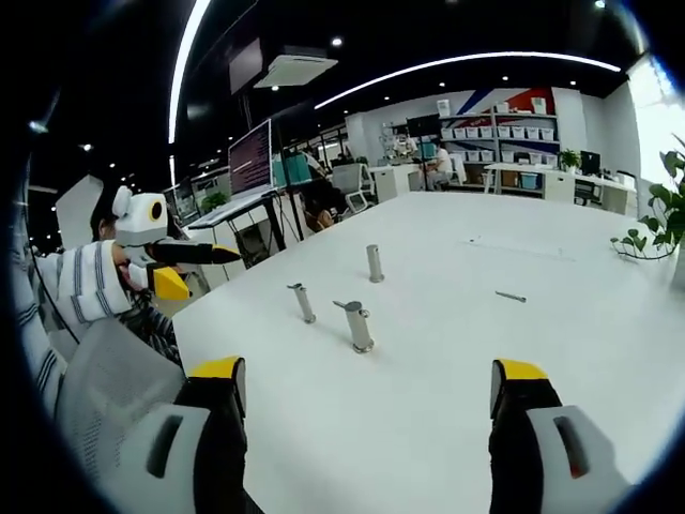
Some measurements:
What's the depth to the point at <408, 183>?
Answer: ~3.557 metres
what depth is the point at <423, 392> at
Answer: ~0.191 metres
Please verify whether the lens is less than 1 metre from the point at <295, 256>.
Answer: Yes
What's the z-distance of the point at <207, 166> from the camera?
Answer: ~4.302 metres
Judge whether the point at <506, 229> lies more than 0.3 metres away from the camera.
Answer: Yes
